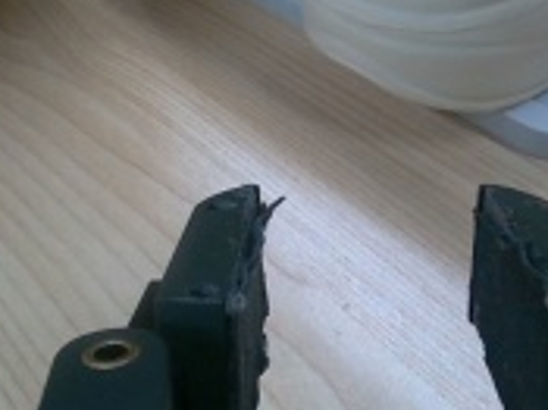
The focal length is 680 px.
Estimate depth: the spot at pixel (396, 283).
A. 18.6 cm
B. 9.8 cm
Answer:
A
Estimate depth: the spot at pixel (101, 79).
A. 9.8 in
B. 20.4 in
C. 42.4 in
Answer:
A
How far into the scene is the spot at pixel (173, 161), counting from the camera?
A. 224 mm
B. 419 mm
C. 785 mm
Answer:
A
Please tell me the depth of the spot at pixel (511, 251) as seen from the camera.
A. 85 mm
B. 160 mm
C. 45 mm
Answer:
A
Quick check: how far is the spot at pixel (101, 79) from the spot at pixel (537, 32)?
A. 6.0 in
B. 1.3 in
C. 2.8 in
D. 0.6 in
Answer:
A
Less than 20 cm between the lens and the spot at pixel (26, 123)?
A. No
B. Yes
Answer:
A
